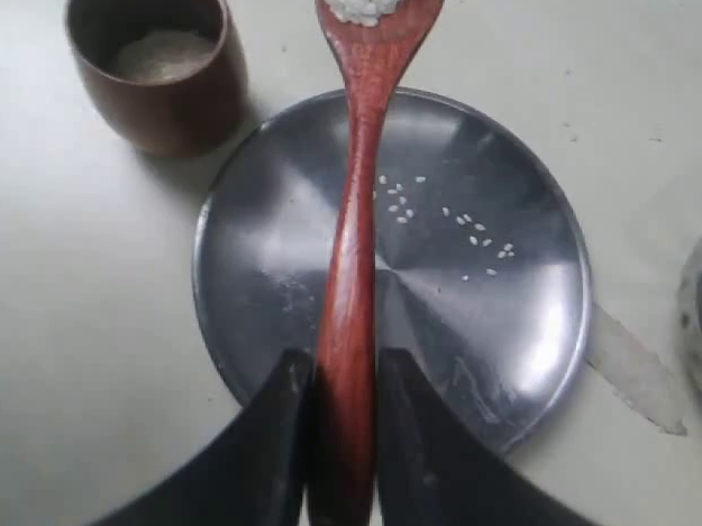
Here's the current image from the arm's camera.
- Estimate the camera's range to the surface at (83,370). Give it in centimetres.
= 26.2
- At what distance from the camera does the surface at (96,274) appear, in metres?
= 0.274
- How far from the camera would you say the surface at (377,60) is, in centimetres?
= 13.6
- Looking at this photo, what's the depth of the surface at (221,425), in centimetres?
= 26.4
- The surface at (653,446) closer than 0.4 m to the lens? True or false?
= true
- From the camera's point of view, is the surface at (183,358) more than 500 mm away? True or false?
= false
